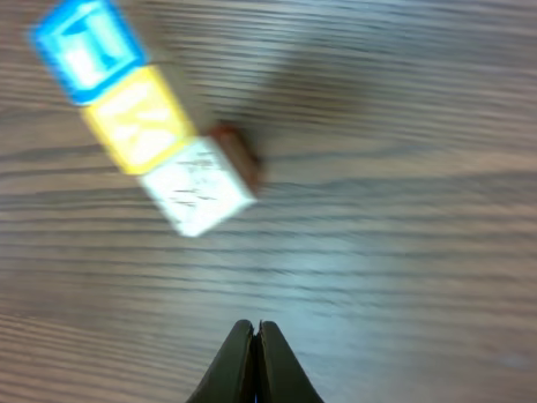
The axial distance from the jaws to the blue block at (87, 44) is 6.4 centimetres.
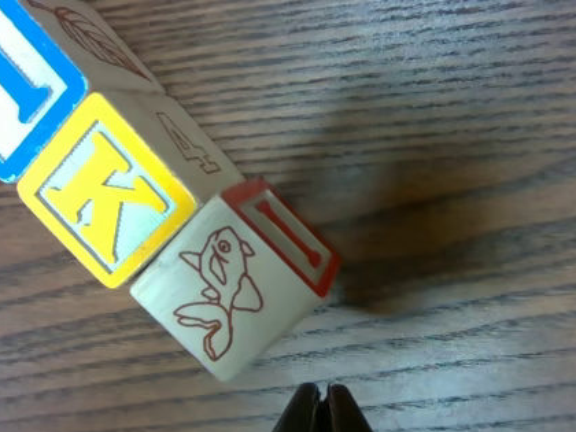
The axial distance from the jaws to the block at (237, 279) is 0.6 centimetres.
